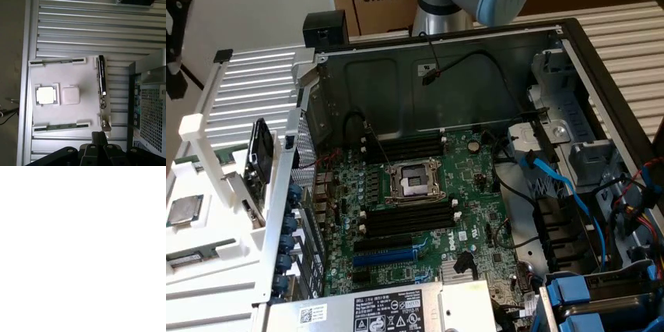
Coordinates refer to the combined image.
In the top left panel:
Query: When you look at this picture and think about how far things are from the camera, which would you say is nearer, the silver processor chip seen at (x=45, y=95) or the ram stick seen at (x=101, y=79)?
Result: ram stick
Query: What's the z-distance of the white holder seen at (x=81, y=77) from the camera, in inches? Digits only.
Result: 14.4
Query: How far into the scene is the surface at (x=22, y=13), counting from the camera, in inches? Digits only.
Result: 50.1
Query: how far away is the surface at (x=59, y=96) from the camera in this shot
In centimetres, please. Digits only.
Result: 35.6
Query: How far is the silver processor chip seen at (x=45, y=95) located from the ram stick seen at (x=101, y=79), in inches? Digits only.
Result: 6.0
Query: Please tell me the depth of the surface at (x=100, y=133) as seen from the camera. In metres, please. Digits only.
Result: 0.143
